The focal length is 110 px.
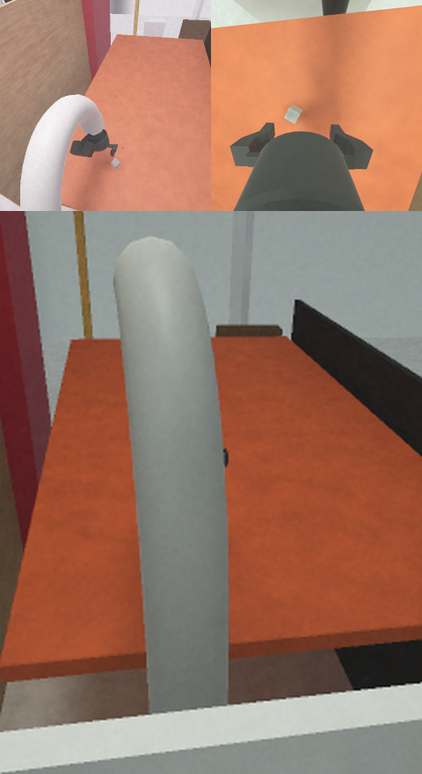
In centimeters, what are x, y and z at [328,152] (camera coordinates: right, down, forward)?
(0.7, 2.9, 7.1)

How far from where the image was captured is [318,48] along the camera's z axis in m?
0.225

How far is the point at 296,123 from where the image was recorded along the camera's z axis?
10.78 inches

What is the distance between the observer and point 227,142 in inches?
12.42

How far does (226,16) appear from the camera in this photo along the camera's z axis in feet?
3.161

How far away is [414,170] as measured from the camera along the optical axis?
275 mm

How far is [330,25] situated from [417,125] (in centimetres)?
26.0

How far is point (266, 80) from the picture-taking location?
0.252 metres

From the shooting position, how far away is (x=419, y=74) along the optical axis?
22.4cm

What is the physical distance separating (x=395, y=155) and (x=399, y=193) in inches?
4.29

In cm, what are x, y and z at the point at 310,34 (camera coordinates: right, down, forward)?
(-1.4, -14.0, 21.9)

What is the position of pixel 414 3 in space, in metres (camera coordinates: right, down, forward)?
(0.663, -0.707, 0.857)

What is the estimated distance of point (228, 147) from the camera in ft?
1.051

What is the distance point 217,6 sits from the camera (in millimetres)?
948
